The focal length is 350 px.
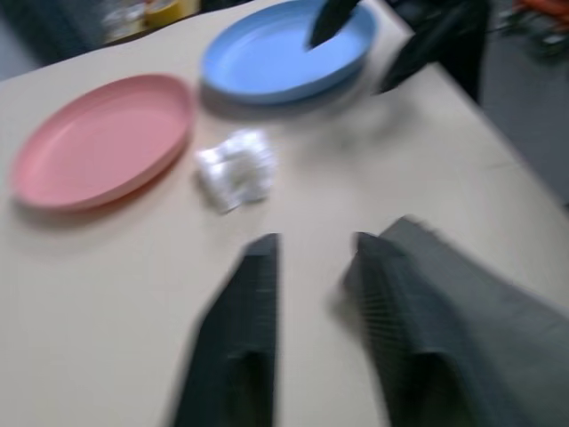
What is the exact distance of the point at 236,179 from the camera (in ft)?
0.884

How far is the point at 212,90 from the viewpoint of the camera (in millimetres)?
392

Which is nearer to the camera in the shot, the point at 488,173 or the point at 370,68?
the point at 488,173

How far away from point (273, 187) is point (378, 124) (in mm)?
105

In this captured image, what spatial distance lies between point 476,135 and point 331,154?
0.110 meters

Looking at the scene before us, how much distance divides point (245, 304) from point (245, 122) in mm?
292

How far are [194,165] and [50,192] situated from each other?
131mm

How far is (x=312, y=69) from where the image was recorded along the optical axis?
364mm

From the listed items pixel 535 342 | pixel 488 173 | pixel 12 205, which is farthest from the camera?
pixel 12 205

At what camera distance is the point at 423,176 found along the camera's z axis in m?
0.249

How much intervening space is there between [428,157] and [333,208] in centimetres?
8.3

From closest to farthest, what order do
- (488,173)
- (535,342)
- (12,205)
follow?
(535,342), (488,173), (12,205)

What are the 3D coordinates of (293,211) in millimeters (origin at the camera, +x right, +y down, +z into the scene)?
(7, -3, 256)

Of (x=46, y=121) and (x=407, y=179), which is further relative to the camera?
(x=46, y=121)

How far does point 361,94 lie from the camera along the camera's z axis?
325 mm

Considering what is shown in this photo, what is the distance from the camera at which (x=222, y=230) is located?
260 millimetres

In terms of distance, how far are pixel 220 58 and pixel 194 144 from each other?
0.137 m

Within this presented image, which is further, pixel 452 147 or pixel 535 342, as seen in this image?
pixel 452 147

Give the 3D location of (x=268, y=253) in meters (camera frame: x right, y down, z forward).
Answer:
(-0.004, 0.009, 0.085)

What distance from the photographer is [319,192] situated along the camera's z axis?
0.262 m

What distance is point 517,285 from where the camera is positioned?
187mm

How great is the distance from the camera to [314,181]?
26.9cm

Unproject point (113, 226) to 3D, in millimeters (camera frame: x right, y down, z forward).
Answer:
(-141, 9, 288)
